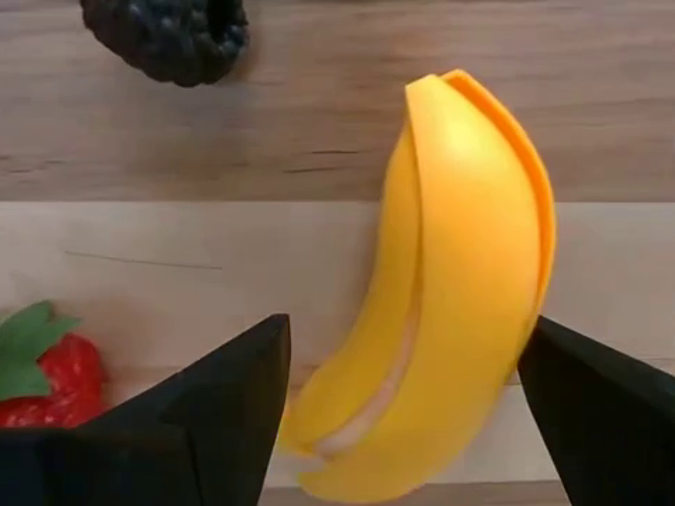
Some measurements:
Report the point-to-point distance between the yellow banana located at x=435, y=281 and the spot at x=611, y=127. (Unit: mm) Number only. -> 55
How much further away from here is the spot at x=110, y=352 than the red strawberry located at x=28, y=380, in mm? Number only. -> 26
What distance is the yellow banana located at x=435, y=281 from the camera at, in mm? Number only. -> 81
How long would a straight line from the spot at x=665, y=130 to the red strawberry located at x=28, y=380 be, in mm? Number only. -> 143
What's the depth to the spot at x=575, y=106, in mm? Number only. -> 95
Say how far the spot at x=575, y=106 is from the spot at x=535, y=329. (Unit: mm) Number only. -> 49
